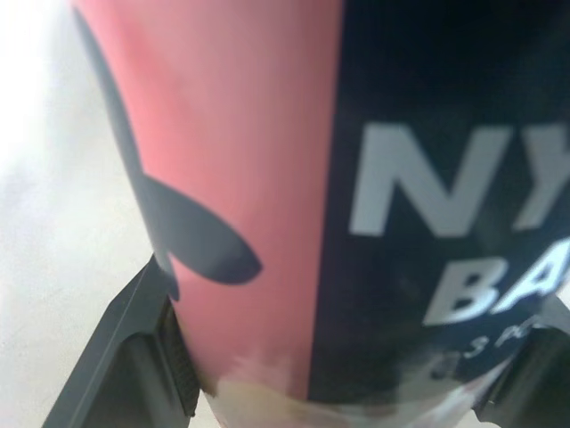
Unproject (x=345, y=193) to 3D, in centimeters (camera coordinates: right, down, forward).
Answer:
(0.7, -0.2, 4.4)

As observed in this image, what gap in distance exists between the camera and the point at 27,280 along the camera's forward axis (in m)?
0.12

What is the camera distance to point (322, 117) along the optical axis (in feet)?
0.13

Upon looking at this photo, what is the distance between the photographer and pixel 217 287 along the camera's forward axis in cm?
5.8

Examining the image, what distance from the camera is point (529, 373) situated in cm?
6.1

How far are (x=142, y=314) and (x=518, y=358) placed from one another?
0.07 m

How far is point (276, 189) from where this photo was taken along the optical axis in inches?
1.78

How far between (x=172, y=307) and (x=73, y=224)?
0.291ft

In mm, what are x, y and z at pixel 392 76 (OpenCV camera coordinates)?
(11, -15, 38)

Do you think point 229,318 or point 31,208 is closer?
point 229,318

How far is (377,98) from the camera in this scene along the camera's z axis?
0.04m

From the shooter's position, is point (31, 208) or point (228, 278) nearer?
point (228, 278)

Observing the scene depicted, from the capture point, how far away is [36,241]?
0.414 feet

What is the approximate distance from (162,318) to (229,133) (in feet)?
0.12

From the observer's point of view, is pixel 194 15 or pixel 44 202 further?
pixel 44 202

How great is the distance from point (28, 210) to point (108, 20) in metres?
0.12

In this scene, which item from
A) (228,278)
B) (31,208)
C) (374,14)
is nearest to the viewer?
(374,14)

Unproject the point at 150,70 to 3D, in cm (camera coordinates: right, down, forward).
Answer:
(-1.7, -1.8, 4.4)

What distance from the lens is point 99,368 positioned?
0.186 feet

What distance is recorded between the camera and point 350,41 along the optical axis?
36 millimetres

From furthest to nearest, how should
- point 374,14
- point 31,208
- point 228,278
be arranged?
point 31,208 → point 228,278 → point 374,14

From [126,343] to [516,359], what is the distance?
68 mm
